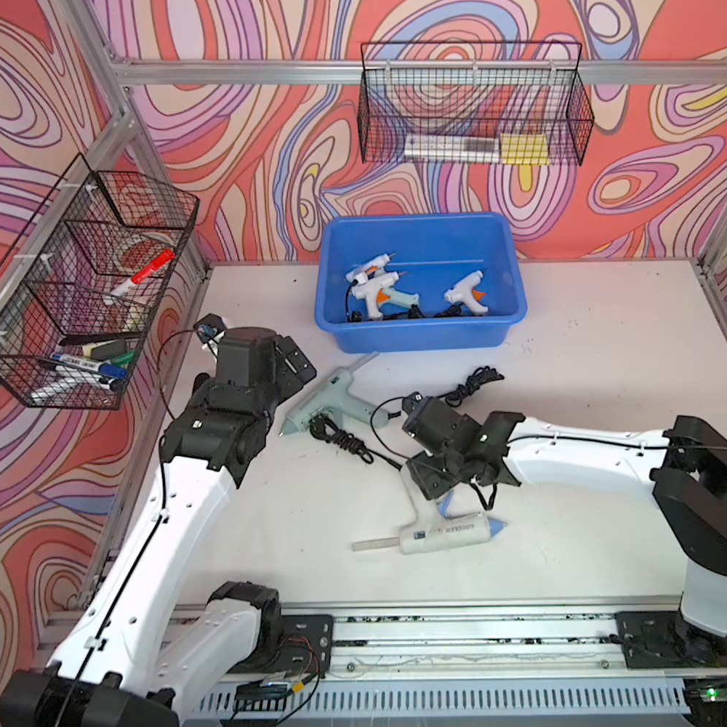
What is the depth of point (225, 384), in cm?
56.9
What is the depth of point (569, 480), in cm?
56.0
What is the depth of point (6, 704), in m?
0.371
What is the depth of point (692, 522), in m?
0.453
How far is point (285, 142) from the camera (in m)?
1.038
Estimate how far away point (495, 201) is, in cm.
115.3
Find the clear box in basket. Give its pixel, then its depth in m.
(417, 149), 0.838 m
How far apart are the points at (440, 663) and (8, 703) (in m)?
0.524
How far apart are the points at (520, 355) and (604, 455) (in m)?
0.543
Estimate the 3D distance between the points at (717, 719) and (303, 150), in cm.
112.0
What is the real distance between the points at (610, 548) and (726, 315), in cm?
63.7
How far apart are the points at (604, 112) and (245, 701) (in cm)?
110.6
